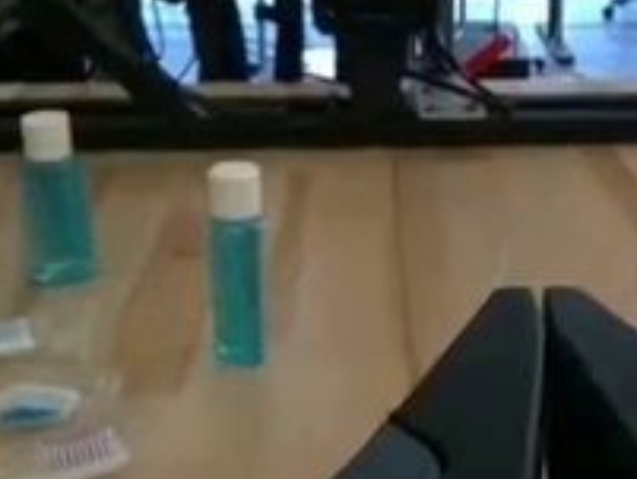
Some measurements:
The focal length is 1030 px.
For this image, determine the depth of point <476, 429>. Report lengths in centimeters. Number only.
7.3
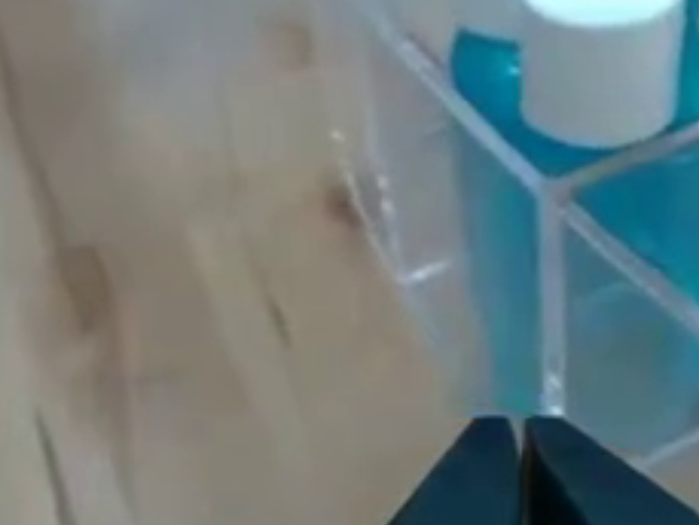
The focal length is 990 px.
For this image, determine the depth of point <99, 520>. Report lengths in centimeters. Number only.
19.9
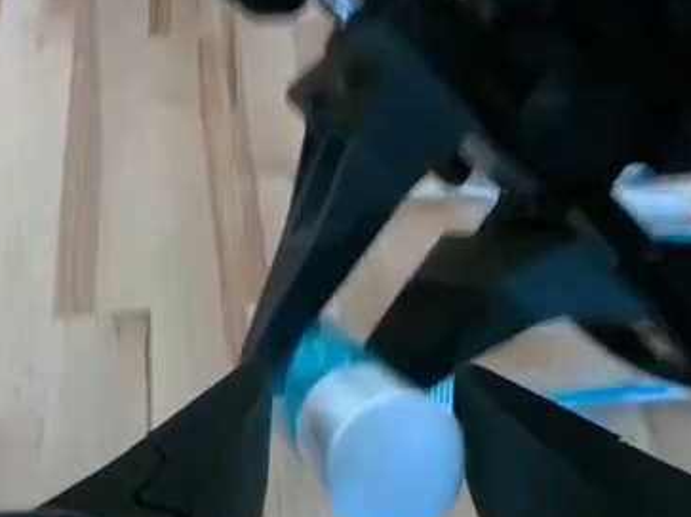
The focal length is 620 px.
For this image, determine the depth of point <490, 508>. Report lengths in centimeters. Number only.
9.0
